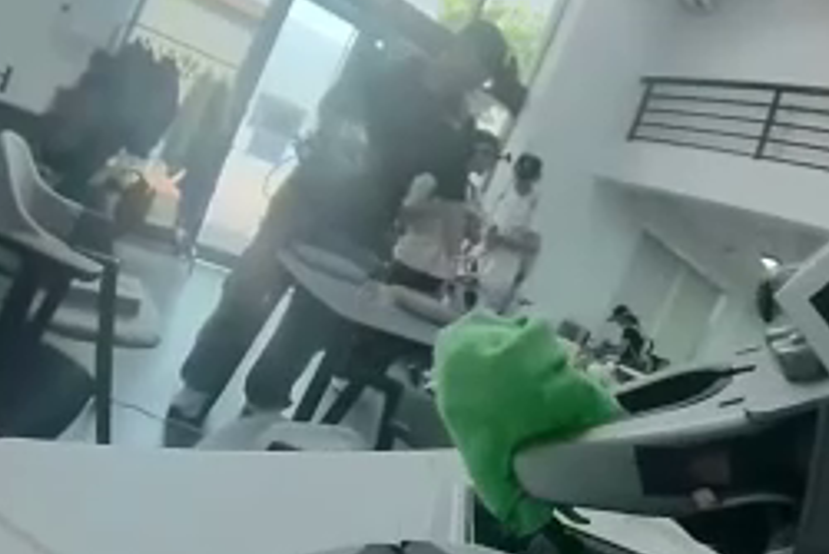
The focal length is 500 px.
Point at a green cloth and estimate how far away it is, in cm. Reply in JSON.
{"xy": [512, 389], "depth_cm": 19.9}
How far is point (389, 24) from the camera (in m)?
3.786
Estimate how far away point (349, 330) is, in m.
1.128
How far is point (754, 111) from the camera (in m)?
3.808
